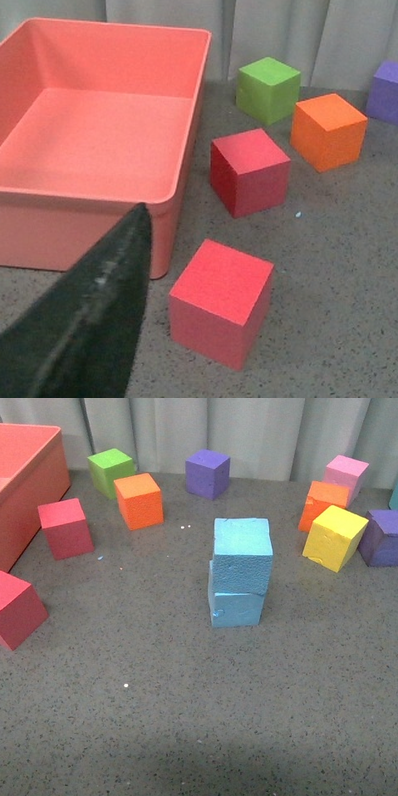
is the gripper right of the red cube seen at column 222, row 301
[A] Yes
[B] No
A
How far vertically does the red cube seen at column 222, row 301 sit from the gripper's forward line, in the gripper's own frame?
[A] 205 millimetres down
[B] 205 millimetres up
A
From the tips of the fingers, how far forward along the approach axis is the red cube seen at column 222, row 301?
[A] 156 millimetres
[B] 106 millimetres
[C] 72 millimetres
A
